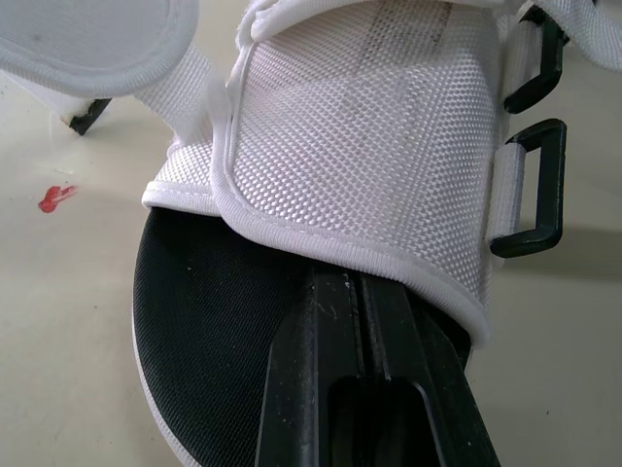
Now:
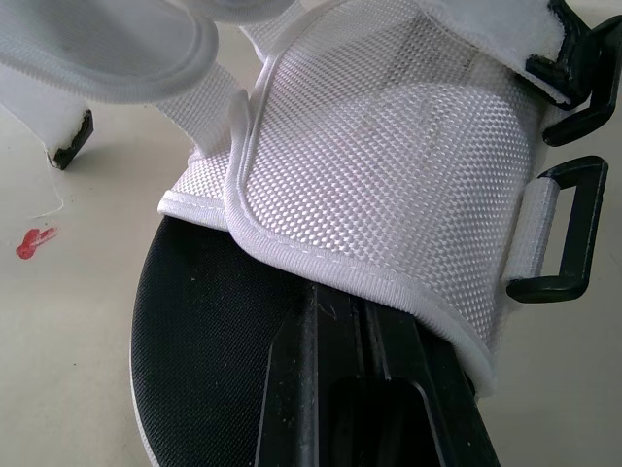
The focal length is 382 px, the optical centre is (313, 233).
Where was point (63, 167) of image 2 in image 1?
[81, 133]
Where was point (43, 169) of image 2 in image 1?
[62, 133]
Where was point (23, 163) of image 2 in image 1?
[43, 127]
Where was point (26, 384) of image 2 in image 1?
[52, 323]
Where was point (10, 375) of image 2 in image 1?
[36, 314]
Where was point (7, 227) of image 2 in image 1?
[28, 184]
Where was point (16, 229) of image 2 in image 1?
[37, 186]
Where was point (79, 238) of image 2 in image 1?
[99, 197]
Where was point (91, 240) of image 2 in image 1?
[111, 199]
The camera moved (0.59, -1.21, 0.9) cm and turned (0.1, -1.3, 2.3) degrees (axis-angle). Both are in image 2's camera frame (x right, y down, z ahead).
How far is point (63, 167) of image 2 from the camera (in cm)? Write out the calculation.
Same point in image 1: (81, 133)
Lens distortion: small
Corrected for the turn = (81, 133) rotated by (-0.1, 1.3, -2.3) degrees = (89, 144)
Shift in x = 89 − 63 = 26 px
Pixels from centre = 89 − 313 = -224 px
Depth = (focal length × move right − pixels from centre × move ahead) ÷ shift = (382 × 0.59 − (-224) × 0.9) ÷ 26 = (225.38 − (-201.6)) ÷ 26 = 426.98 ÷ 26 = 16.4 cm
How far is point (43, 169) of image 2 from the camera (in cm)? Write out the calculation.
Same point in image 1: (62, 133)
Lens distortion: small
Corrected for the turn = (62, 133) rotated by (-0.1, 1.3, -2.3) degrees = (71, 145)
Shift in x = 71 − 43 = 28 px
Pixels from centre = 71 − 313 = -242 px
Depth = (focal length × move right − pixels from centre × move ahead) ÷ shift = (382 × 0.59 − (-242) × 0.9) ÷ 28 = (225.38 − (-217.8)) ÷ 28 = 443.18 ÷ 28 = 15.8 cm
